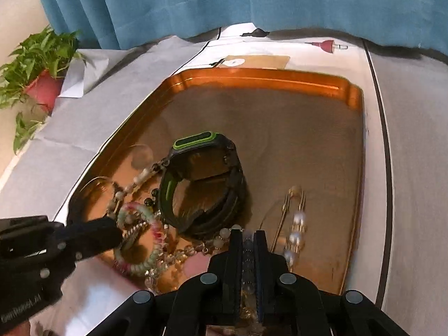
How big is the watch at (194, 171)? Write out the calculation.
Physical size ≈ 6.8 cm
Endpoints: (185, 137), (213, 235)
Size in pixels = √((213 - 185)² + (235 - 137)²) = 102 px
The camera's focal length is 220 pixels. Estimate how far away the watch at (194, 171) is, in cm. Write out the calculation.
Depth = focal length × physical size / size in pixels = 220 × 6.8 / 102 = 14.7 cm
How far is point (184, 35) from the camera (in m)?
0.412
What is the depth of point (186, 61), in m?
0.364
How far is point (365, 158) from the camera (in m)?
0.153
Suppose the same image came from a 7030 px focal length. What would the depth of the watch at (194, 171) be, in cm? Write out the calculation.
Depth = focal length × physical size / size in pixels = 7030 × 6.8 / 102 = 468.7 cm
